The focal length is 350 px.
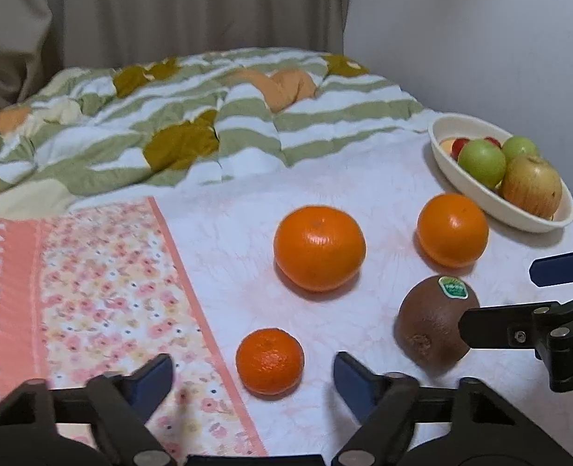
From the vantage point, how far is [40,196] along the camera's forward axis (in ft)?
1.63

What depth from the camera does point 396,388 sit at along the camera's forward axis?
94 mm

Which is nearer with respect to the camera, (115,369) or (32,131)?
(115,369)

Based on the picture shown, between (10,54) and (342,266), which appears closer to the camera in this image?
(342,266)

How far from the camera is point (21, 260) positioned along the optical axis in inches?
8.85

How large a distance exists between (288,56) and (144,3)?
0.56m

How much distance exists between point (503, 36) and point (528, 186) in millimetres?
771

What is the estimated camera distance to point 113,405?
0.08 metres

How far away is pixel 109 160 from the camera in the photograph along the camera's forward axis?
604 mm

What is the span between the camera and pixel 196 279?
0.23m

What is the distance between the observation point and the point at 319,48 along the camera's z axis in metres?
1.38

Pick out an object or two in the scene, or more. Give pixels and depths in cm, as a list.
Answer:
- pink floral cloth (86, 310): 19.9 cm
- small mandarin (269, 361): 16.3 cm
- kiwi (437, 324): 17.8 cm

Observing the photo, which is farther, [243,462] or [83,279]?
[83,279]

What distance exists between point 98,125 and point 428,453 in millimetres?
885

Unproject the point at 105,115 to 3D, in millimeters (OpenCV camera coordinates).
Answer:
(-446, -315, 766)

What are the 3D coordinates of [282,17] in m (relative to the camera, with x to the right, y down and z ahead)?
(0.005, -0.922, 1.281)

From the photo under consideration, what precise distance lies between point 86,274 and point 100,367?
0.251ft

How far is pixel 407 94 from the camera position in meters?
0.93
